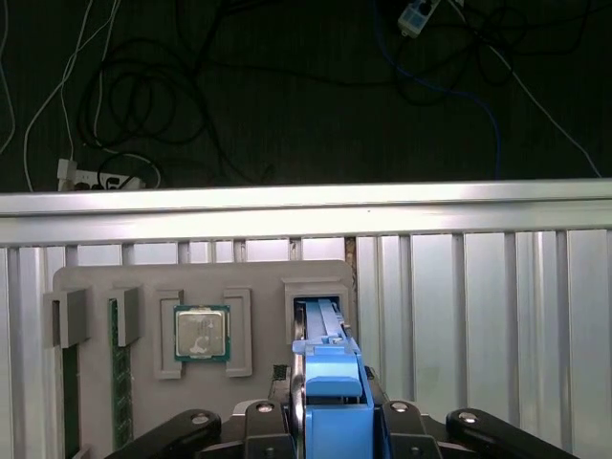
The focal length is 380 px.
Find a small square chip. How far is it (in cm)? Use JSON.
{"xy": [201, 325], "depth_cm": 24.8}
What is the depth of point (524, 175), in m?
1.14
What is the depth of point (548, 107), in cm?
113.5
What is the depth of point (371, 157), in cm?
110.4
